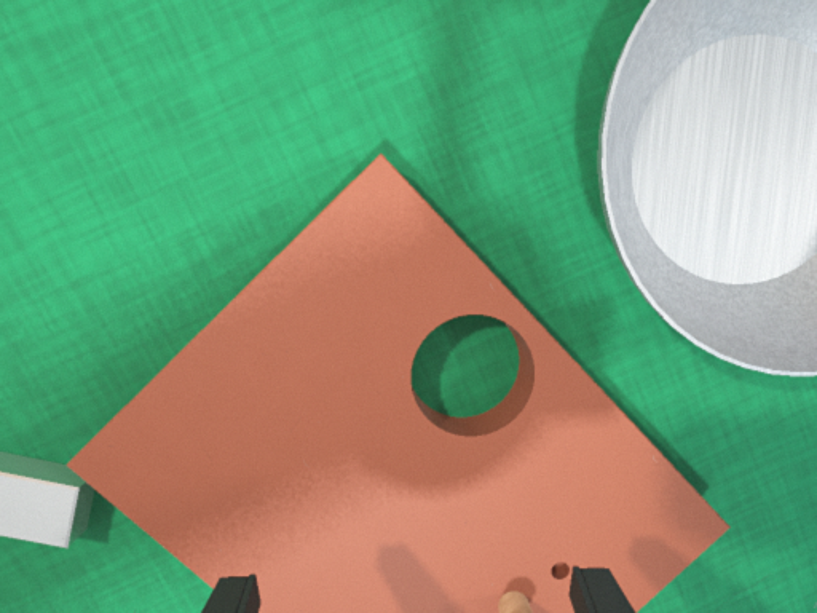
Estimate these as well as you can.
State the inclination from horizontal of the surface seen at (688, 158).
0°
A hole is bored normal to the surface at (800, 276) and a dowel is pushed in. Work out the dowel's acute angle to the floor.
51°
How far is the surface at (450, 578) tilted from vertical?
90°
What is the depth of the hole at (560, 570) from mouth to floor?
0.5 cm
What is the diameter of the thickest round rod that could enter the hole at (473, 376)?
4.2 cm
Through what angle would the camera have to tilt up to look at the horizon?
81°
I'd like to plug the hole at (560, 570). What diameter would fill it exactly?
0.7 cm
